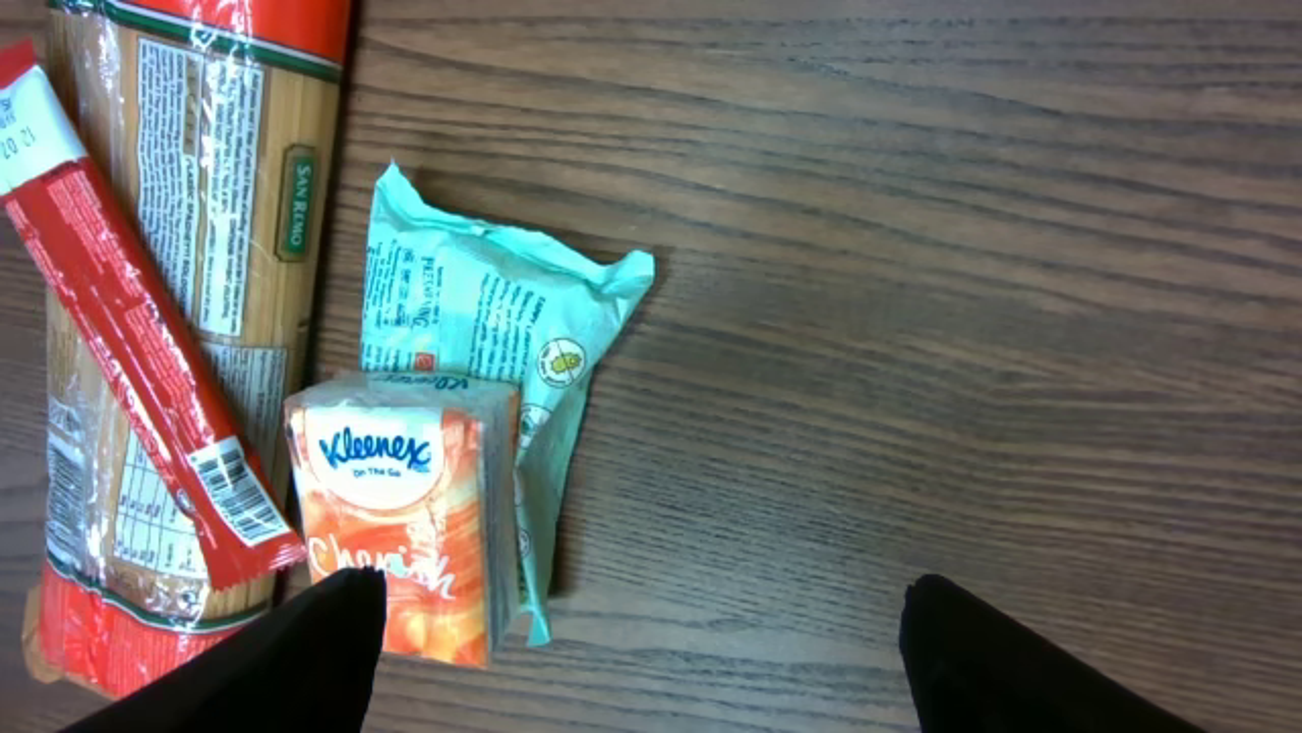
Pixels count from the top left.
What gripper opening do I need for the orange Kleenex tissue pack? approx. 2.1 inches
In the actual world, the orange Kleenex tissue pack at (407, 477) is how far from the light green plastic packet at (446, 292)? approx. 2.0 inches
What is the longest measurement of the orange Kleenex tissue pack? approx. 3.0 inches
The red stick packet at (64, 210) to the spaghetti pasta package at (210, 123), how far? approx. 1.9 inches
